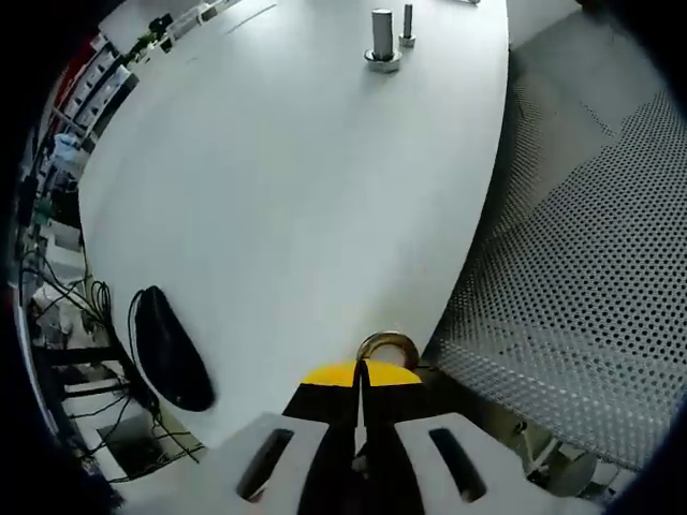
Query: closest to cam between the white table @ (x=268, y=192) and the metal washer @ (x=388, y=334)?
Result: the metal washer
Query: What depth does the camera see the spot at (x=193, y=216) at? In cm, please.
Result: 15.1 centimeters
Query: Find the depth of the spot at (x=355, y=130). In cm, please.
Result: 14.7 centimeters
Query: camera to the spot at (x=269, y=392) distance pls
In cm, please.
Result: 12.4 centimeters
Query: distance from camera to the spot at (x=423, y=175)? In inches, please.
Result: 5.4 inches
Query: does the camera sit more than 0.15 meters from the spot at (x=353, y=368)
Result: nope
